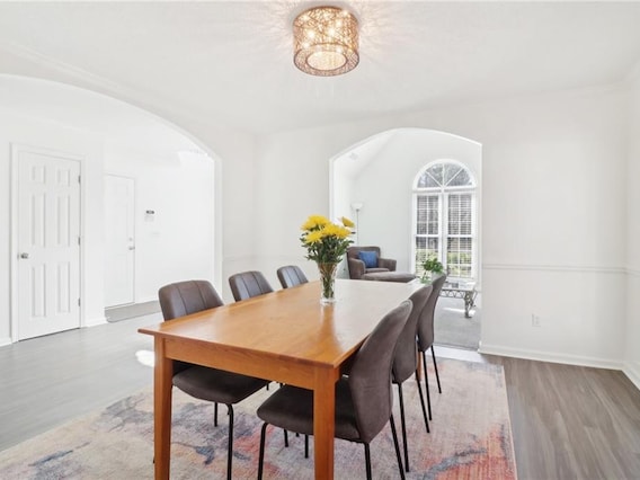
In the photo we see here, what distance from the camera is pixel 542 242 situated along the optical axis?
327 centimetres

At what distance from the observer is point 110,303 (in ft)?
18.2

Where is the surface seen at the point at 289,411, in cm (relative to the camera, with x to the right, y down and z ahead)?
(-13, 71, 144)

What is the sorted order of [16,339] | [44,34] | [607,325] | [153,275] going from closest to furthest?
1. [44,34]
2. [607,325]
3. [16,339]
4. [153,275]

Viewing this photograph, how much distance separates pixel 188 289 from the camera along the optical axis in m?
2.11

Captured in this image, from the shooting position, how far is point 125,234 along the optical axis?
18.8 ft

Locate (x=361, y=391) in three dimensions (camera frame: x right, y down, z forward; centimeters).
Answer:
(15, 56, 129)

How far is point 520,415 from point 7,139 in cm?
541

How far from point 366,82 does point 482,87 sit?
3.48ft

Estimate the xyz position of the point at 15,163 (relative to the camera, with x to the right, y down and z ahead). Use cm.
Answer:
(-334, -83, 385)

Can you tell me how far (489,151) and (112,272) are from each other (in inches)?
219

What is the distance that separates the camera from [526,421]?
86.4 inches

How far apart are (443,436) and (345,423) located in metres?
1.04

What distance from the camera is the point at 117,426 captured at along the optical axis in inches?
84.7

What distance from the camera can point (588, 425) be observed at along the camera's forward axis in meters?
2.14

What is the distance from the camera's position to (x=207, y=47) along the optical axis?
7.99 ft

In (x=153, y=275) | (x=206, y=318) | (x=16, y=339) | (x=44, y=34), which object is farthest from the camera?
(x=153, y=275)

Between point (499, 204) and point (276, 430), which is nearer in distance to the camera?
point (276, 430)

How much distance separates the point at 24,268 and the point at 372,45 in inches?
170

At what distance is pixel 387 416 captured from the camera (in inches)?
56.3

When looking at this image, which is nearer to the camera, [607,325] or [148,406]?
[148,406]

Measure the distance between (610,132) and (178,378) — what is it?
3876mm
